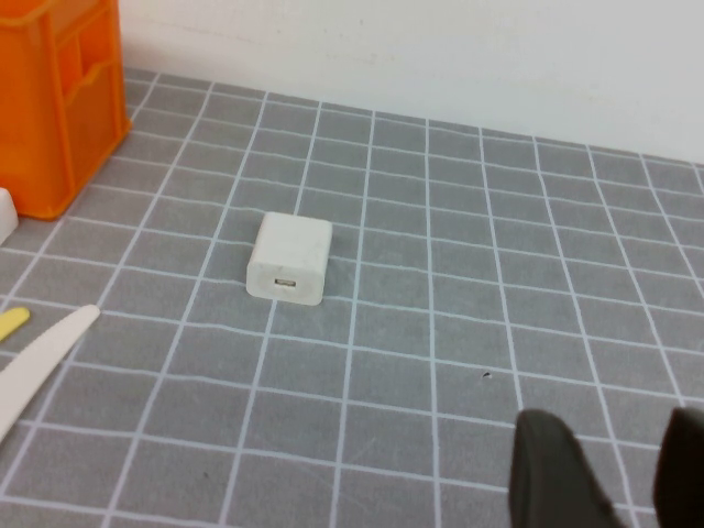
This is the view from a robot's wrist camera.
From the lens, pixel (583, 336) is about 41.4cm away.
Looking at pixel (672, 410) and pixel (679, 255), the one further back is pixel (679, 255).
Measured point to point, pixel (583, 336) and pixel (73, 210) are 33.9cm apart.
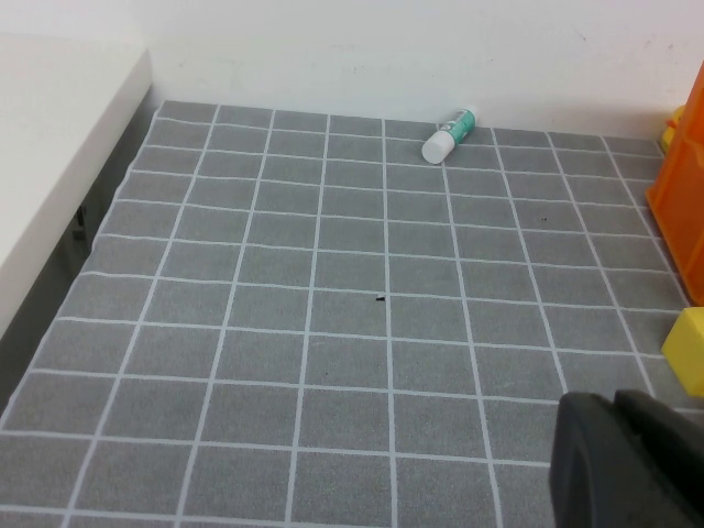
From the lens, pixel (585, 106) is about 56.2cm away.
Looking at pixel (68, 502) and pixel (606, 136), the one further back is pixel (606, 136).
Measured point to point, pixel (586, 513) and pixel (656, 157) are 53.5cm apart.
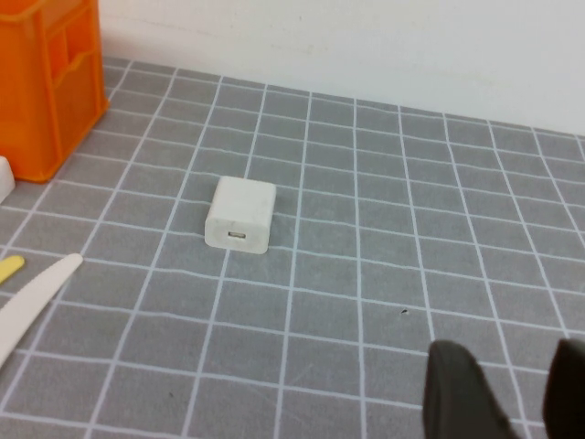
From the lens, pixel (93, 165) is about 45.4cm away.
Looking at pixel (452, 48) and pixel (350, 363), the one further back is pixel (452, 48).
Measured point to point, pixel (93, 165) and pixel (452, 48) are 35.9cm apart.
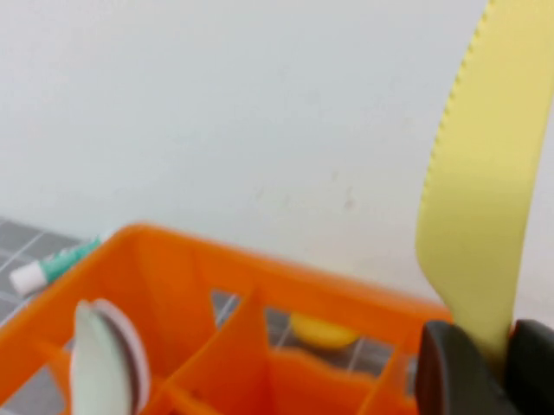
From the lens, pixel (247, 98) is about 29.6cm away.
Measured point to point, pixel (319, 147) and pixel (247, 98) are 5.0cm apart.
